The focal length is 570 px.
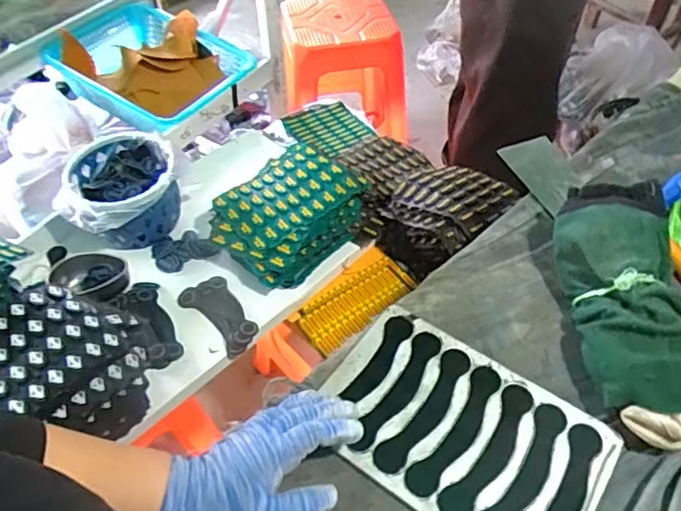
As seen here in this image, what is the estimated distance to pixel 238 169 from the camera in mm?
1213

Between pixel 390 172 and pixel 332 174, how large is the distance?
0.503ft

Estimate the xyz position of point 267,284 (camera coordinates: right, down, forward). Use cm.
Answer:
(-11.4, 4.4, 88.0)

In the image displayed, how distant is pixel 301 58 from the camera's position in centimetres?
154.3

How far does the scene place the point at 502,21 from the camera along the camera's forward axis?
1061 millimetres

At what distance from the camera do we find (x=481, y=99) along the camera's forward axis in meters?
1.153

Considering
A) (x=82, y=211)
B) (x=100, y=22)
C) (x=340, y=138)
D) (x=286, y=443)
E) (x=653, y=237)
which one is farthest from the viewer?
(x=100, y=22)

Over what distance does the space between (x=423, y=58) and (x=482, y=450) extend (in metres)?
1.942

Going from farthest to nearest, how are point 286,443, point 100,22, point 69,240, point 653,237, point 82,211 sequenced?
point 100,22 > point 69,240 > point 82,211 > point 653,237 > point 286,443

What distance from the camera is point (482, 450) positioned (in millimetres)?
505

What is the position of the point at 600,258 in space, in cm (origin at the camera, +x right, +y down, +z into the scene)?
(26.4, 0.3, 57.8)

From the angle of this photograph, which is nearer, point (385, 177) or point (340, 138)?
point (385, 177)

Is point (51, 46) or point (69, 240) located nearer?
point (69, 240)

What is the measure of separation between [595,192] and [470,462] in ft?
1.063

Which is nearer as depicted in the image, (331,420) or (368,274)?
(331,420)

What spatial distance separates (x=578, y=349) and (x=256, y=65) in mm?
926

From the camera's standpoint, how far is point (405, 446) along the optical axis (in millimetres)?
508

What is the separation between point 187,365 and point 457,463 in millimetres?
457

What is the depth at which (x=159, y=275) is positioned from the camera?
934 millimetres

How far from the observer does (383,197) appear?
3.191ft

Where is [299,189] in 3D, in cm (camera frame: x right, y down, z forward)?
(-6.7, -10.8, 93.1)

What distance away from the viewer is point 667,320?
526 mm

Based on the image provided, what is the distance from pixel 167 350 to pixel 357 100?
1.425m
